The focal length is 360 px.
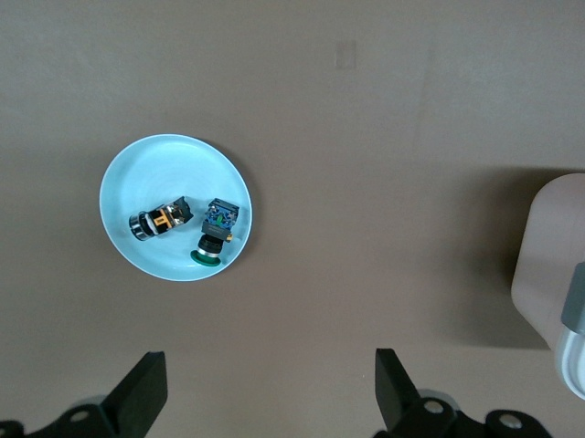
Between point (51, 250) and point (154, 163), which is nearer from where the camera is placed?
point (154, 163)

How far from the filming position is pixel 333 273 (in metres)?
0.47

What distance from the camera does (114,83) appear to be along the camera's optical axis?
406 millimetres

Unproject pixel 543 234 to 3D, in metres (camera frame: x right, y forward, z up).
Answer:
(0.277, 0.392, -0.013)

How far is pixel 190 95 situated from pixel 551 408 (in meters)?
0.67

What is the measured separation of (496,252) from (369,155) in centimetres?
21.3

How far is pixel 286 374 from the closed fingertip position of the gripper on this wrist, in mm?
387

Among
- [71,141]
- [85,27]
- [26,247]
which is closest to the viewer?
[85,27]

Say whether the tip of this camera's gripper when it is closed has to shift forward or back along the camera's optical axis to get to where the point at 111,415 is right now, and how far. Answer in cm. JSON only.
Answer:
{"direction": "back", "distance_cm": 5.4}

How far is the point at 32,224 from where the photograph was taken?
0.46 m

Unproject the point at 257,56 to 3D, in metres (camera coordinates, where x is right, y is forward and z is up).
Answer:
(-0.043, 0.396, 0.188)

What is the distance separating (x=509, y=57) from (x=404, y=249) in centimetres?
25.0

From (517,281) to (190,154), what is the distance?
0.43 meters

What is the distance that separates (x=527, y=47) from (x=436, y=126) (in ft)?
0.41

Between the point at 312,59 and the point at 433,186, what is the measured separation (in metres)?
0.21

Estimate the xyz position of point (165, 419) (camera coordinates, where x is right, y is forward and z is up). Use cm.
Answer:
(-20.0, 54.3, -30.4)

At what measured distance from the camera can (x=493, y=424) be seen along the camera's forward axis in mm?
94

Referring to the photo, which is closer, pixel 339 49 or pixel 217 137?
pixel 339 49

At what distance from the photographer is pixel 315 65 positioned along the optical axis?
398 millimetres

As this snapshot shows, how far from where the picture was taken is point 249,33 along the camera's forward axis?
389mm

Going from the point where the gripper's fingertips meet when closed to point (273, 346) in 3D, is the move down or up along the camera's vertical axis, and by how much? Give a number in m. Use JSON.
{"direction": "down", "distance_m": 0.113}

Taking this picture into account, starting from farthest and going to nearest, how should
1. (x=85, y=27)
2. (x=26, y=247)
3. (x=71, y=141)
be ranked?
(x=26, y=247) → (x=71, y=141) → (x=85, y=27)

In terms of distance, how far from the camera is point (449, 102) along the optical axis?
407 mm

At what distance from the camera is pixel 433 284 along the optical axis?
47.3 cm

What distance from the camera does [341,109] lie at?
1.349 feet

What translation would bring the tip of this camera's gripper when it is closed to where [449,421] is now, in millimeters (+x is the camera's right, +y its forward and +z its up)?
(53, -67, 7)
